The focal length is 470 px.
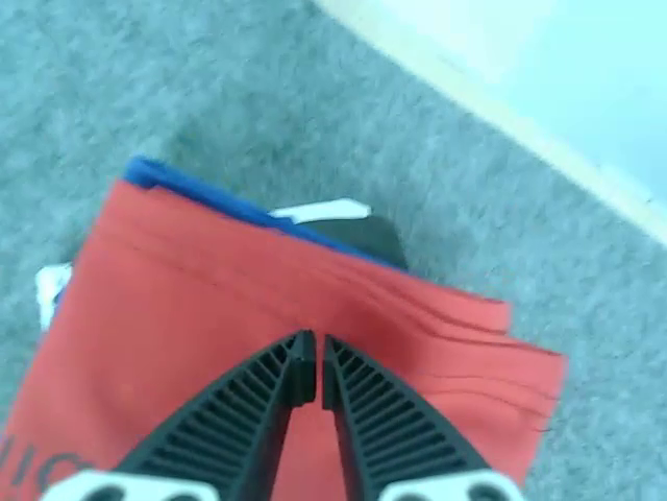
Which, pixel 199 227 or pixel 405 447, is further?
pixel 199 227

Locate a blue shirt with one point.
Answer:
[210,192]

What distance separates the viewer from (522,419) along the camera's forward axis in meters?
0.158

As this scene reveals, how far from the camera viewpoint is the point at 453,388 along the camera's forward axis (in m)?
0.155

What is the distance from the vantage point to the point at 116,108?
223 mm

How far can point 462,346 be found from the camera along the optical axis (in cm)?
15.4

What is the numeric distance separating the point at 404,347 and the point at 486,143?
0.448 ft

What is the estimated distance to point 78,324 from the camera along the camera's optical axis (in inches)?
5.99

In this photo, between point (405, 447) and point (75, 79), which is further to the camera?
point (75, 79)

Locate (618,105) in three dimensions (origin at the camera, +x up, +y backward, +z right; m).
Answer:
(0.073, -0.236, 0.138)

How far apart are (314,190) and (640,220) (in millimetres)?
173

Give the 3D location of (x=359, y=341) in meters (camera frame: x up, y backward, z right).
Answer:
(-0.030, -0.154, 0.005)

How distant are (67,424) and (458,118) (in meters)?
0.214

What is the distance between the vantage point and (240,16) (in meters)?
0.237

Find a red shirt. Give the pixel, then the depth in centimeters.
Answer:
(189,303), 15.3 centimeters

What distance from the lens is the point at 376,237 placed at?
213mm

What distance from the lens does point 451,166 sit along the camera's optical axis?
0.784 ft

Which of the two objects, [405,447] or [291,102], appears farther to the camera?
[291,102]

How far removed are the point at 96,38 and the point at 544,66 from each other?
22.1 centimetres
